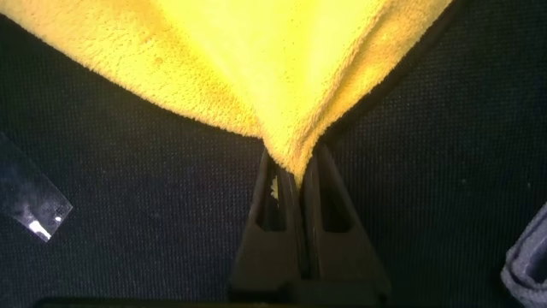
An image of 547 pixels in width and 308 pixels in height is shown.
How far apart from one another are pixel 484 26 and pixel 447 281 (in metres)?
0.12

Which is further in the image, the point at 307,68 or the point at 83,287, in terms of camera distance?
the point at 83,287

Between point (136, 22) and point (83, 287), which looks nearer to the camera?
point (136, 22)

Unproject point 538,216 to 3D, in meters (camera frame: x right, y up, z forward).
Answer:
(0.121, -0.027, 0.124)

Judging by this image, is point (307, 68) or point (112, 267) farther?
point (112, 267)

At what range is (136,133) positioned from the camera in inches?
4.98

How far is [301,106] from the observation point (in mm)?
110

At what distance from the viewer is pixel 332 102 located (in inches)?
4.51

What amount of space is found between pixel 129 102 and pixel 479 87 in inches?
6.12

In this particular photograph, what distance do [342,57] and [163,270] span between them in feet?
0.41

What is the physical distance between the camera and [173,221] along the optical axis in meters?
0.13

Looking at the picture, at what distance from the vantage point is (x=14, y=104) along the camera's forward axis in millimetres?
127

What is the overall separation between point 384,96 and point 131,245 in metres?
0.14

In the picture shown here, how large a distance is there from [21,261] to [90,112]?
0.270ft

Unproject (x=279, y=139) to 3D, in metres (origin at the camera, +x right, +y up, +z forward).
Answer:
(0.003, 0.007, 0.110)

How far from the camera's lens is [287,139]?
0.357 ft

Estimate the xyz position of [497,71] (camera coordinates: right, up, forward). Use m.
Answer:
(0.099, 0.037, 0.120)

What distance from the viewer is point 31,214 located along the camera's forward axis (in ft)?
0.43

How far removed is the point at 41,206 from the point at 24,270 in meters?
0.03

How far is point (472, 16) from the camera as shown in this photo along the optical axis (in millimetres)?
118

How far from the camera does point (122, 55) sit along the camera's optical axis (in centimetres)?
11.7
